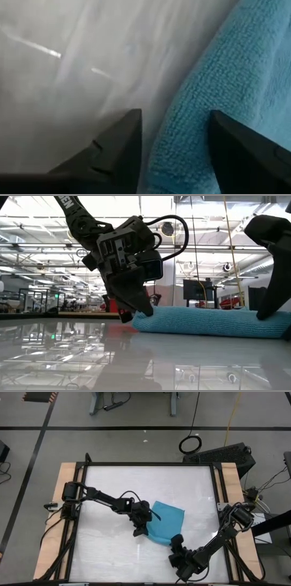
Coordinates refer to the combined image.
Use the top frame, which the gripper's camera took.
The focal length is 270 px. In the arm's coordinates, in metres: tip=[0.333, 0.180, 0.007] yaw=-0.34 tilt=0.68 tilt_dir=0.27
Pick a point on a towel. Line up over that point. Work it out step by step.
Towel: pixel (258, 80)
Spot straight below the gripper: (176, 118)
Offset right in the image ≈ 0.036 m
Offset up in the image ≈ 0.016 m
Image right, in the arm's axes = (cos(yaw), sin(yaw)) = (cos(-0.34), sin(-0.34)) = (0.943, -0.333)
Image up, in the arm's axes = (-sin(yaw), cos(yaw)) = (0.333, 0.943)
Move = offset right · image right + offset up · image up = 0.036 · (0.943, -0.333) + 0.016 · (0.333, 0.943) = (0.039, 0.003) m
Target = tip + move = (0.333, 0.180) + (0.039, 0.003) = (0.372, 0.183) m
Distance to move = √(0.039² + 0.003²) = 0.039 m
Lined up before moving (within 0.02 m)? 0.039 ≥ 0.02, so no
